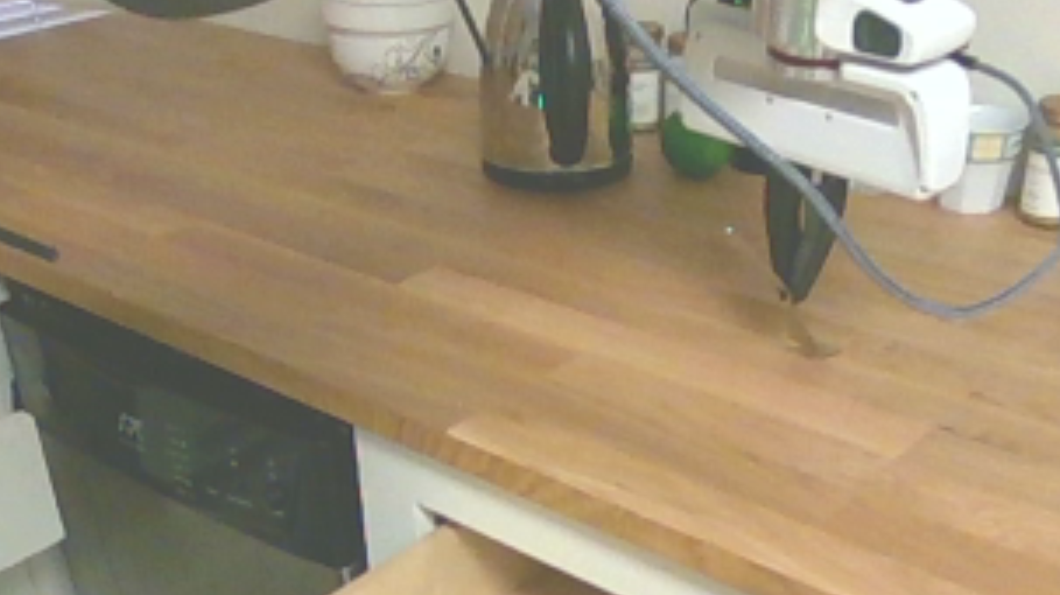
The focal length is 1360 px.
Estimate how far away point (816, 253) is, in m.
0.879
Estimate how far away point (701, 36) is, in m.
0.860
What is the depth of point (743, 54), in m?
0.842
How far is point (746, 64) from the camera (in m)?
0.847
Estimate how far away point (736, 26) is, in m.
0.840
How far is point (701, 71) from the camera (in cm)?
87.2
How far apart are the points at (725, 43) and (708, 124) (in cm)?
5.5
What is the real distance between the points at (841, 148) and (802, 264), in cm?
8.9
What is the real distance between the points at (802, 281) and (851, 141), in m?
0.107
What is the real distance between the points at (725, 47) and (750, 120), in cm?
4.7
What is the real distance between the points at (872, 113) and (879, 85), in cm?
2.0
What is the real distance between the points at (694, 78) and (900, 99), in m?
0.156
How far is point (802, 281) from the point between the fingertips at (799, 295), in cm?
2.3
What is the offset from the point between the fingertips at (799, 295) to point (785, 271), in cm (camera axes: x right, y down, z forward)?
-1.2, -1.4, -1.4
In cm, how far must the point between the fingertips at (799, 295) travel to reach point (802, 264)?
3.2
